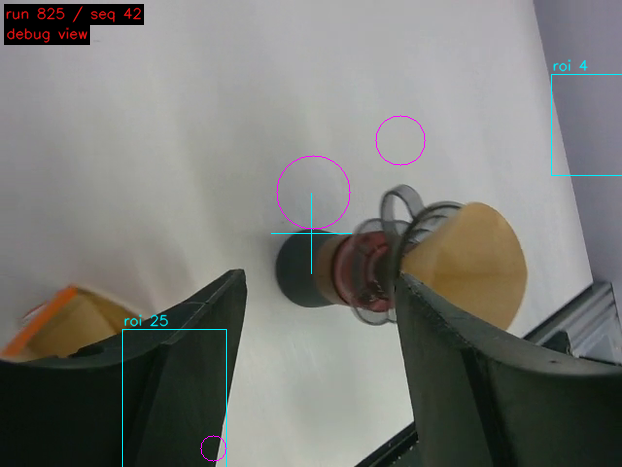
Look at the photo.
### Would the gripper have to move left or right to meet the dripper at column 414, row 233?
right

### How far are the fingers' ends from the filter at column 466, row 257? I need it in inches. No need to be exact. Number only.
6

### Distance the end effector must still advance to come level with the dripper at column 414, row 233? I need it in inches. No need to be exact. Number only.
4

